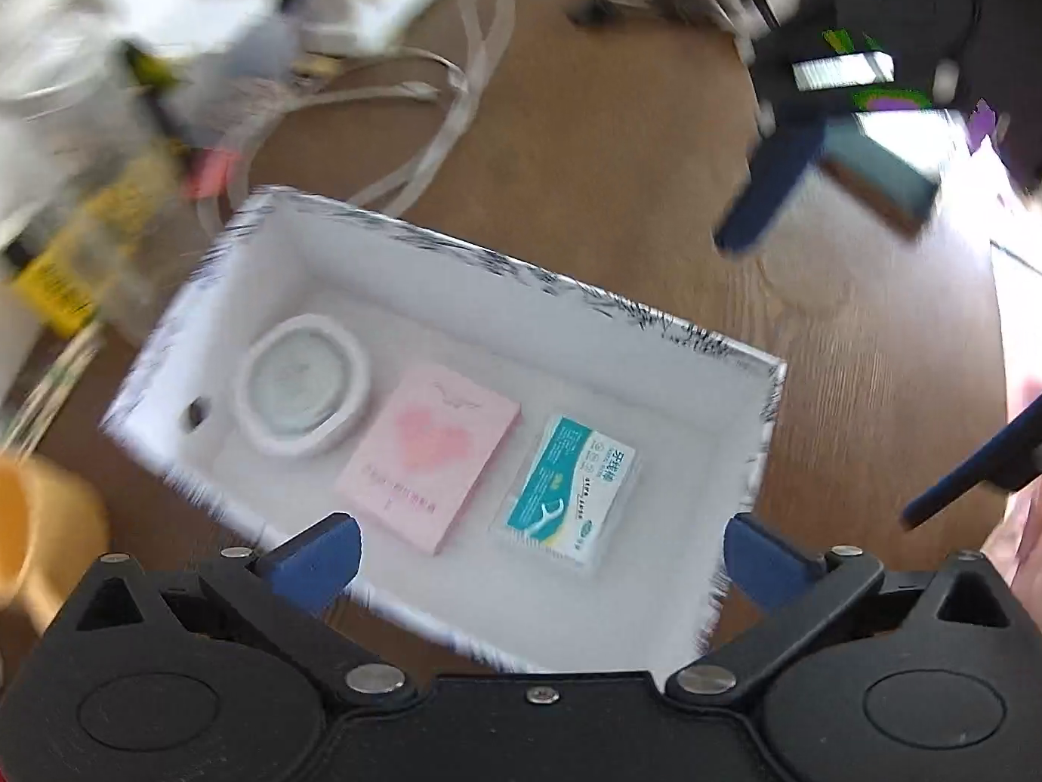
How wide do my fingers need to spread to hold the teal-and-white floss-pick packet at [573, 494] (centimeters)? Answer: around 4.4 centimeters
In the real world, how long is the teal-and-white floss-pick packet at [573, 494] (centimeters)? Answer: around 6.4 centimeters
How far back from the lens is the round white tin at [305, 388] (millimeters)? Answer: around 273 millimeters
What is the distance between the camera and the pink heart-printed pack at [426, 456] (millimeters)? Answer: around 267 millimeters
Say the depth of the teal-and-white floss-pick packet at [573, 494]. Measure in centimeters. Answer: around 26.8 centimeters
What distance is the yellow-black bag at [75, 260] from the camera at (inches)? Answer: around 9.1 inches
